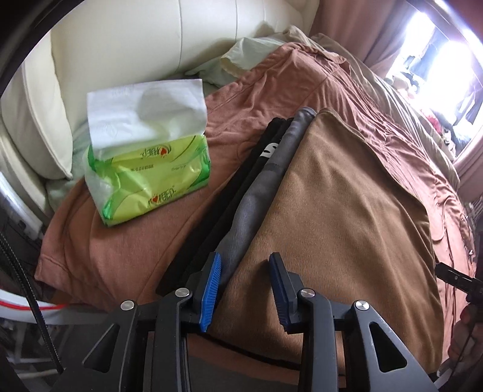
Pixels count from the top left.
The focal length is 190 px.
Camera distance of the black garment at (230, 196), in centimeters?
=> The picture puts the black garment at (230, 196) at a depth of 18.3 cm.
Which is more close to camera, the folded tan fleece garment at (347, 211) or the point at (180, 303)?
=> Measured from the camera, the closer of the folded tan fleece garment at (347, 211) and the point at (180, 303) is the point at (180, 303).
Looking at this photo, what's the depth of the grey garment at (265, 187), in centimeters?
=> The camera sees the grey garment at (265, 187) at a depth of 16.4 cm.
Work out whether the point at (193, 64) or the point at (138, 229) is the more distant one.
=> Looking at the point at (193, 64) and the point at (138, 229), the one further back is the point at (193, 64).
